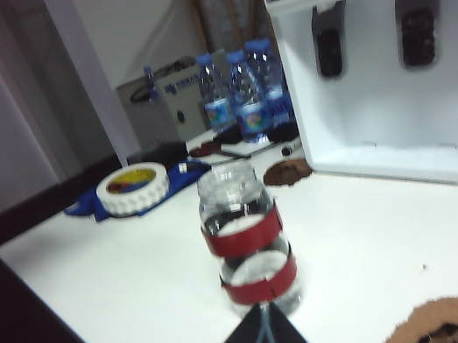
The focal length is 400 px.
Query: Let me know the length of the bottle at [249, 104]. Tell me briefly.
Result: From one end to the other, the bottle at [249, 104] is roughly 170 millimeters.
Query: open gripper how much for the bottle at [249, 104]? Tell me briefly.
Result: The estimated width of the bottle at [249, 104] is 63 millimeters.
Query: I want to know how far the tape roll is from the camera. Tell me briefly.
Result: The depth of the tape roll is 667 millimeters.
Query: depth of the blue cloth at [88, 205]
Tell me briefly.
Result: The estimated depth of the blue cloth at [88, 205] from the camera is 723 millimeters.
